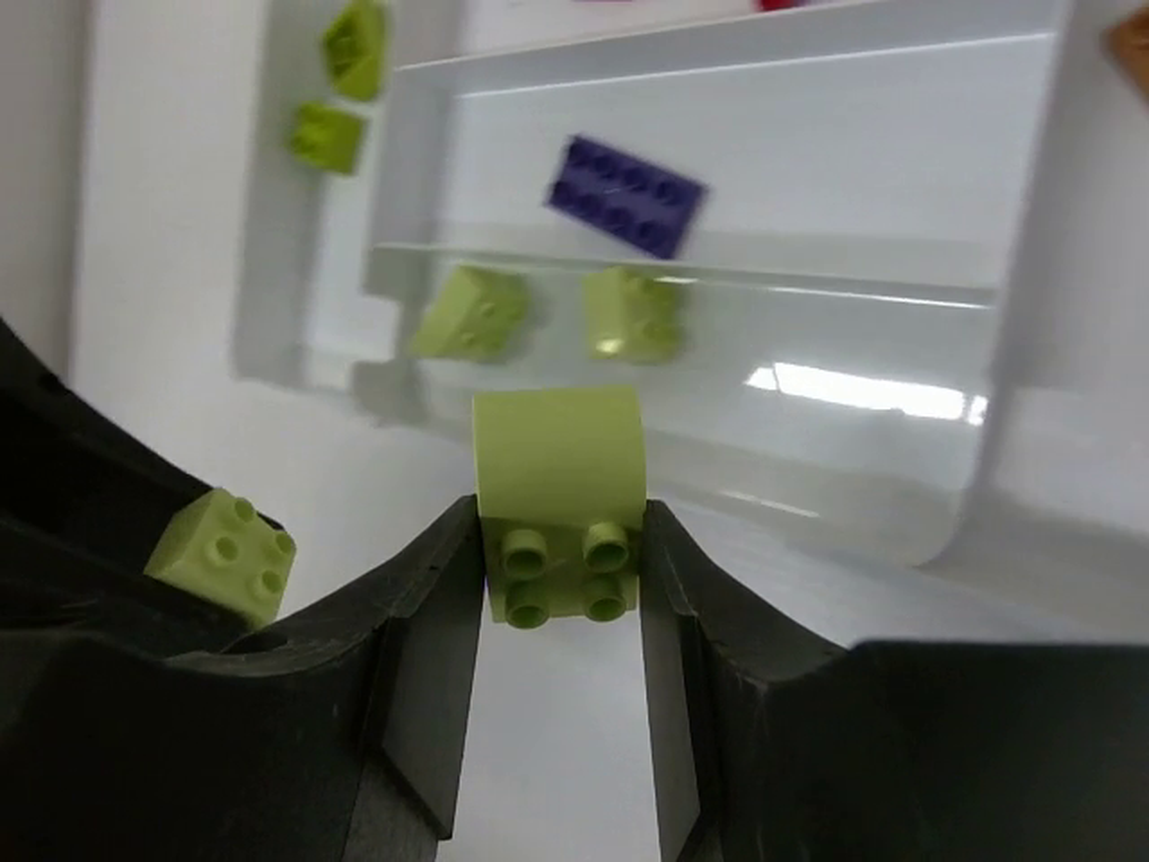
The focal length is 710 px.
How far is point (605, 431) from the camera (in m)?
0.138
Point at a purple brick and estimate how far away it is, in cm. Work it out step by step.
Position in the image: (616, 193)
Edge pixels: (607, 232), (640, 161)
Size in pixels = sqrt((640 - 607)^2 + (232 - 161)^2) = 78 px
Real size: about 2.9 cm
Distance = focal length * real size / size in pixels = 710 * 2.9 / 78 = 26.4 cm
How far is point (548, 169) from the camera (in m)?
0.309
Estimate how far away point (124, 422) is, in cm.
56.2
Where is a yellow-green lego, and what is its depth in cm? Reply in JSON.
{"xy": [218, 552], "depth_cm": 19.2}
